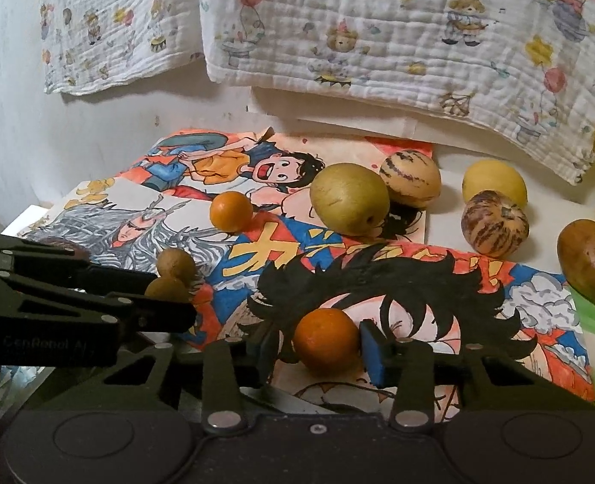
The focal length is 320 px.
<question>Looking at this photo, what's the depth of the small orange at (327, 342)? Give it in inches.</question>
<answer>5.8</answer>
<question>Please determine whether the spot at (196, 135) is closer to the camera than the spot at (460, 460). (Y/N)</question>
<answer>N.</answer>
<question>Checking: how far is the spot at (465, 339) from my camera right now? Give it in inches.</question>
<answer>6.4</answer>
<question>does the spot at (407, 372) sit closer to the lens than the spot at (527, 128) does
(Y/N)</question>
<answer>Y.</answer>
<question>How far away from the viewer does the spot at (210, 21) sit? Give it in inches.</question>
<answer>10.4</answer>
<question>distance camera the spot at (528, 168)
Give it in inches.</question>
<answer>11.1</answer>
